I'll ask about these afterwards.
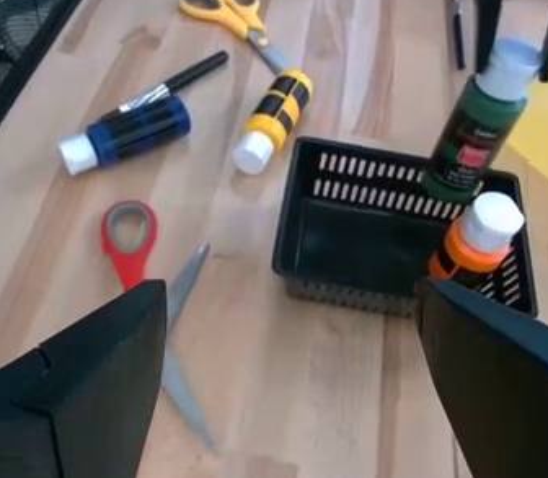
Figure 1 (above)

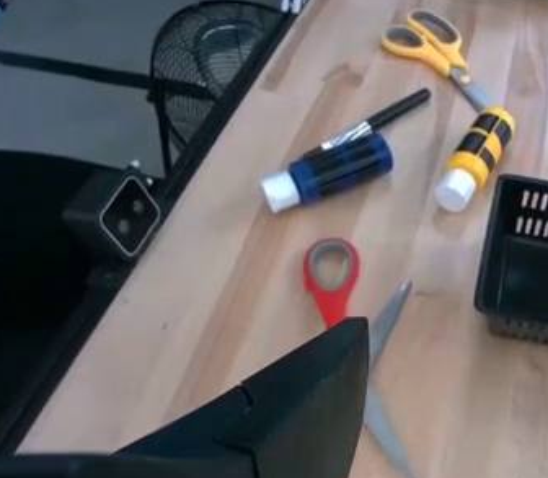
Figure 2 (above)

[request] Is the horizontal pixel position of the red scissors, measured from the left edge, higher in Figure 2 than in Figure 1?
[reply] yes
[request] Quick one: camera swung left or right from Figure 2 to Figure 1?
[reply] right
